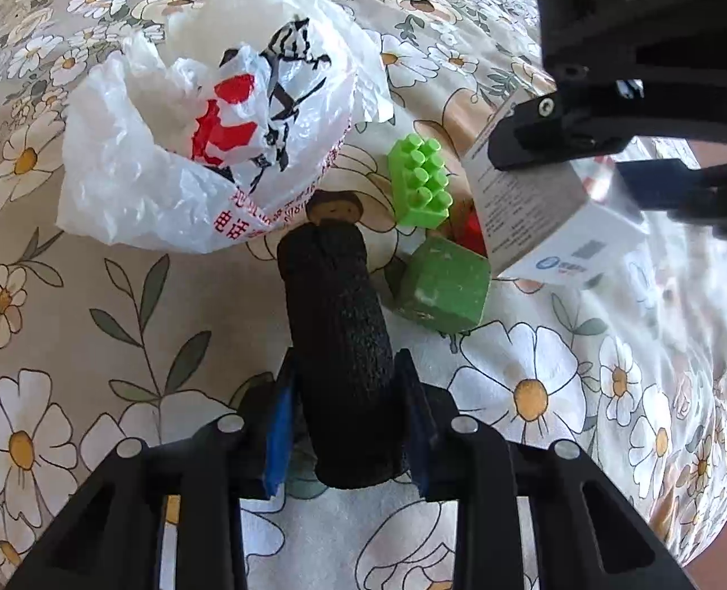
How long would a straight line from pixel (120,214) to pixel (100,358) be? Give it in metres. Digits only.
0.067

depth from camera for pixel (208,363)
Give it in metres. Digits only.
0.118

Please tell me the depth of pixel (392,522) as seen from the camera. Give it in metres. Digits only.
0.109

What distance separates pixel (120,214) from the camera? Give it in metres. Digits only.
0.076

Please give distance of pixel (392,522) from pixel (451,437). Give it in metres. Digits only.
0.061

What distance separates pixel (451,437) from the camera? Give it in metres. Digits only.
0.077

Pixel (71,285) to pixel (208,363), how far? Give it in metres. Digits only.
0.076

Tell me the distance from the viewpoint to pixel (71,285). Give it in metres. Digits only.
0.111

